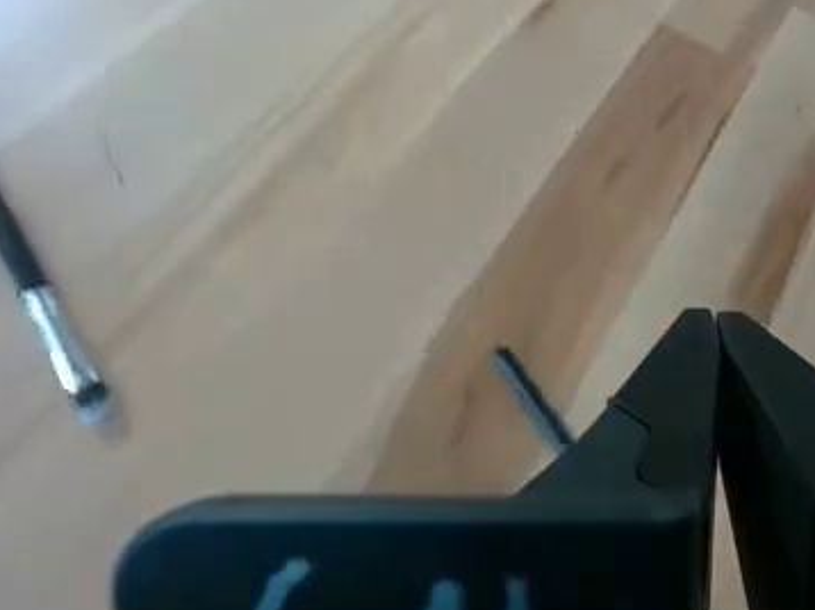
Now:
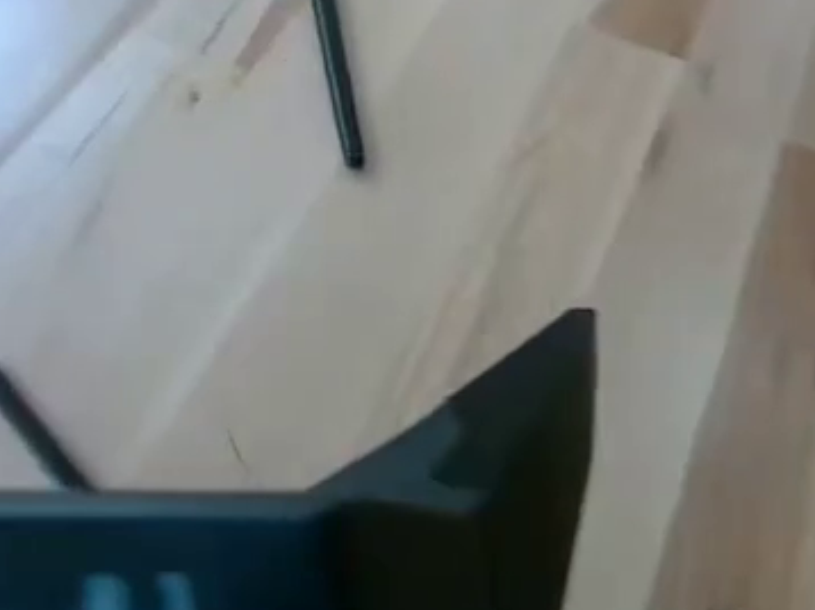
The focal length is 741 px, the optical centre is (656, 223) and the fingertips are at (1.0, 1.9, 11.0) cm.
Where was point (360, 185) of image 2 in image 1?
out of view
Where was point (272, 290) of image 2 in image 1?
[171, 35]
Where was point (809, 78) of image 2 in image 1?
out of view
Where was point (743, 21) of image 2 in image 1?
out of view
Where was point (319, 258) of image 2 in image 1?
[221, 21]
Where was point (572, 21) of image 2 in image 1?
out of view
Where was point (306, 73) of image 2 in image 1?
out of view
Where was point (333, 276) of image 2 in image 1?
[229, 37]
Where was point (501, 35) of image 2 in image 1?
out of view
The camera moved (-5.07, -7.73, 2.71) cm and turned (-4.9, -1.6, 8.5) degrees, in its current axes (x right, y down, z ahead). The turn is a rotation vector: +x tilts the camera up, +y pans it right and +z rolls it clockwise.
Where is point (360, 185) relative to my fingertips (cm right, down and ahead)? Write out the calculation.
Match in image 1: out of view, so can't triangulate
Depth ≈ 23.3 cm
Right of the camera = (x - centre x) × depth / focal length = (360 - 656) × 23.3 / 741 = -9.3 cm
Down from the camera = (y - centre y) × depth / focal length = (185 - 223) × 23.3 / 741 = -1.2 cm
From the fingertips = (right, down, depth) - fingertips = (-9.3, -1.2, 23.3) - (1.0, 1.9, 11.0) = (-10.3, -3.1, 12.3) cm
Would closing now pinch that exact spot? no
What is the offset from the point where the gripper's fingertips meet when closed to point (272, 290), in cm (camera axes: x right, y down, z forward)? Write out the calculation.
Match in image 1: (171, 35)
Lens distortion: small
Without the rotation = (171, 35) rotated by (4.9, 1.6, -8.5) degrees = (163, 44)
Shift in y = 44 - 290 = -246 px
Pixels from centre = 44 - 223 = -179 px
Depth = (focal length × move down - pixels from centre × move ahead) / shift = (741 × (-7.73) - (-179) × 2.71) / (-246) = (-5727.93 - (-485.09)) / (-246) = -5242.84 / (-246) = 21.3 cm
Right of the camera ≈ -11.2 cm
Down from the camera ≈ 1.9 cm
From the fingertips = (right, down, depth) - fingertips = (-11.2, 1.9, 21.3) - (1.0, 1.9, 11.0) = (-12.2, 0.0, 10.3) cm
Would closing now pinch that exact spot? no
